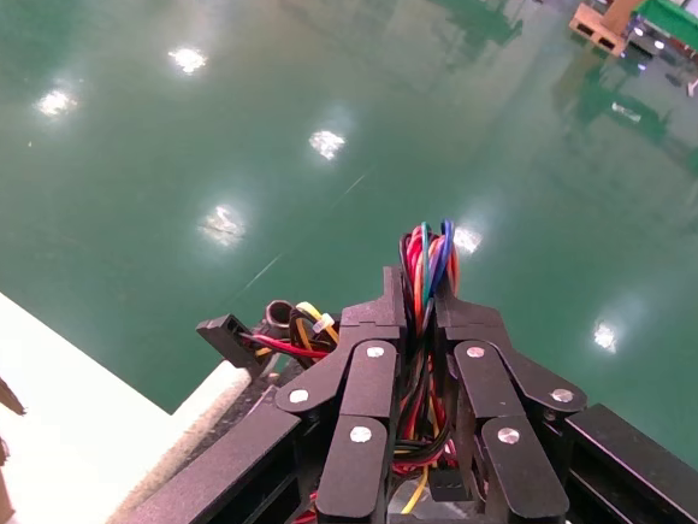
Depth check: is point (266, 10) in front of point (191, 257) from the camera's point of view? Yes or no?
Answer: no
As seen in the photo, which lies farther from the camera: point (301, 84) or point (326, 178)? Reply in plain English.
Answer: Comparing point (326, 178) and point (301, 84), the more distant object is point (301, 84).
please estimate depth for point (170, 235)
Reply in plain English.
Answer: The distance from the camera to point (170, 235) is 1.67 meters.
Which is at less depth: point (307, 183) or point (563, 254)? Reply in plain English.
Answer: Between point (307, 183) and point (563, 254), the one more in the foreground is point (307, 183).
Straight-line distance, point (301, 84) to point (170, 235)? Reply in plain English.
Answer: The segment joining point (301, 84) and point (170, 235) has a length of 1.16 meters.
